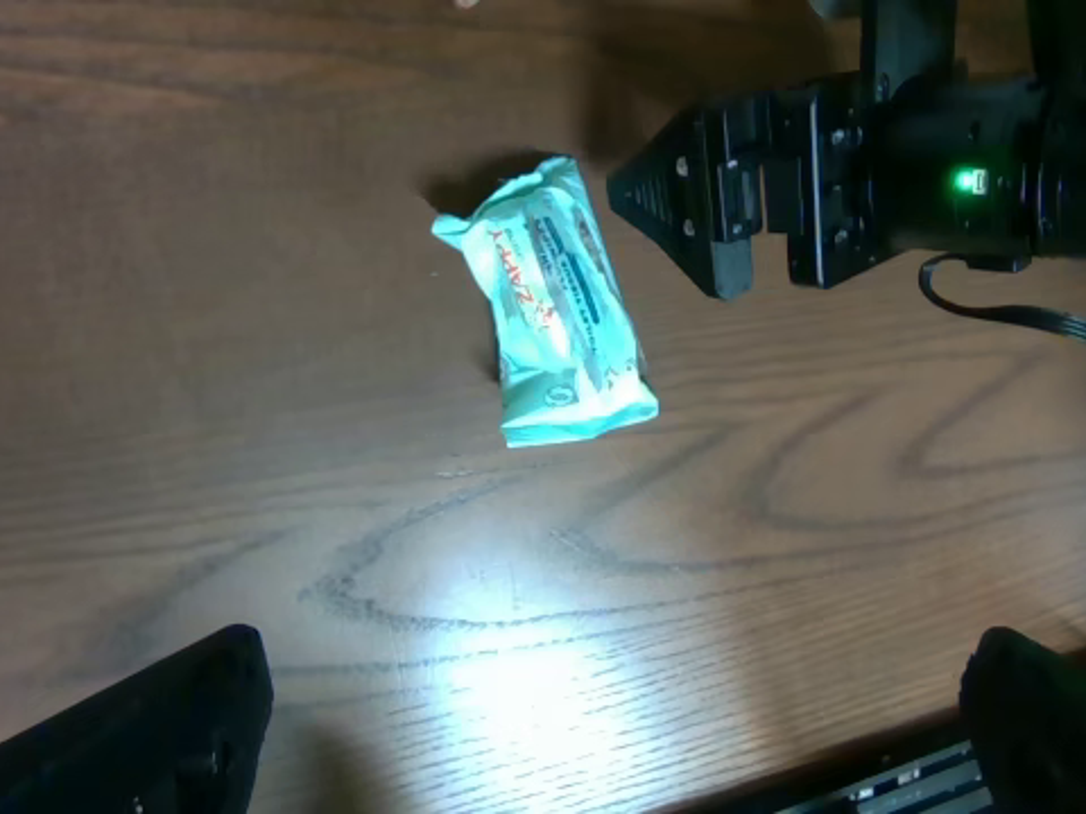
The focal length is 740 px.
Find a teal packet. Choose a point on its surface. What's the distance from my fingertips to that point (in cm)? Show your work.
Where the fingertips would meet: at (605, 669), depth ≈ 9.5 cm
Teal packet: at (528, 240), depth ≈ 30.0 cm
Ahead = object depth - fingertip depth = 30.0 - 9.5 = 20.5 cm
Right of the fingertips ≈ -3.4 cm
Down from the fingertips ≈ -10.2 cm
Total distance = √(ahead² + right² + down²) = √(20.5² + (-3.4)² + (-10.2)²) = 23.1 cm
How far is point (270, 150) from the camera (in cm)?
30.9
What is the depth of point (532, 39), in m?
0.332
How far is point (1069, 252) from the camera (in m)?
0.212
